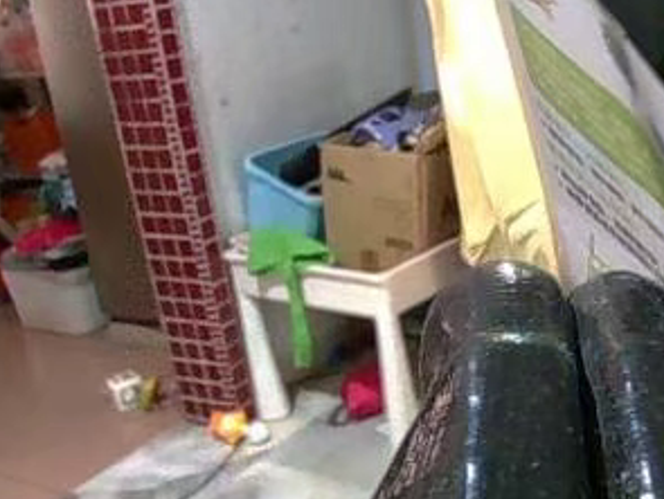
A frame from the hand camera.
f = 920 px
Prompt: Work out how much farther the spot at pixel (554, 97) lies from the camera than the spot at pixel (480, 369) does. Answer in centimeters. Number only.
Response: 5.3

Prompt: ok so the spot at pixel (590, 21) and the green label near (579, 118), which one is further away from the camera in this shot
Response: spot at pixel (590, 21)

Prompt: Q: distance between the green label near (579, 118) and the spot at pixel (604, 315), in centimeters? Number only.
Response: 5.6

Prompt: I'd like the distance from the camera to the spot at pixel (640, 374). Answer in centimeters. Number only.
Response: 6.8

Prompt: The spot at pixel (473, 167) is how far from the camera, in centimeters? Number only.
Response: 11.5

Prompt: Of the spot at pixel (604, 315) and the spot at pixel (509, 118), which one is farther from the camera?
Response: spot at pixel (509, 118)

